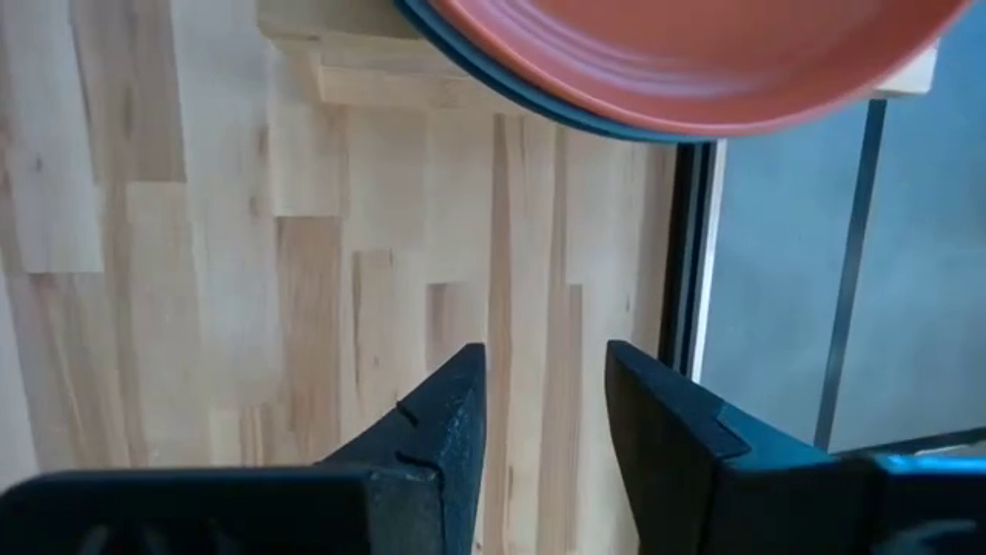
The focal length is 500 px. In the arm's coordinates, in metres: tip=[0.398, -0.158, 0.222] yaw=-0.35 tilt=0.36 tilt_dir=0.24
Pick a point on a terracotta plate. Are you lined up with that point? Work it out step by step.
Terracotta plate: at (714, 68)
Spot straight below the gripper: (415, 252)
Error right in the picture ~ 0.053 m
Error up in the picture ~ 0.068 m
Picture right, in the arm's axes = (cos(yaw), sin(yaw)) = (cos(-0.35), sin(-0.35)) = (0.939, -0.343)
Picture up, in the arm's axes = (-sin(yaw), cos(yaw)) = (0.343, 0.939)
Move = error right * picture right + error up * picture up = 0.053 * (0.939, -0.343) + 0.068 * (0.343, 0.939) = (0.073, 0.046) m
Target = tip + move = (0.398, -0.158) + (0.073, 0.046) = (0.471, -0.112) m
Length of the move = sqrt(0.073**2 + 0.046**2) = 0.086 m
Lined up (within 0.02 m)? 0.086 >= 0.02, so no
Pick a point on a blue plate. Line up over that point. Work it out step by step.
Blue plate: at (442, 36)
Spot straight below the gripper: (415, 252)
Error right in the picture ~ -0.019 m (measured in the arm's xy plane; from this camera angle, the point appears right of the landing spot)
Error up in the picture ~ 0.070 m
Picture right, in the arm's axes = (cos(yaw), sin(yaw)) = (cos(-0.35), sin(-0.35)) = (0.939, -0.343)
Picture up, in the arm's axes = (-sin(yaw), cos(yaw)) = (0.343, 0.939)
Move = error right * picture right + error up * picture up = -0.019 * (0.939, -0.343) + 0.070 * (0.343, 0.939) = (0.006, 0.072) m
Target = tip + move = (0.398, -0.158) + (0.006, 0.072) = (0.404, -0.086) m
Length of the move = sqrt(0.006**2 + 0.072**2) = 0.072 m
Lined up to begin with (within 0.02 m)? 0.072 >= 0.02, so no
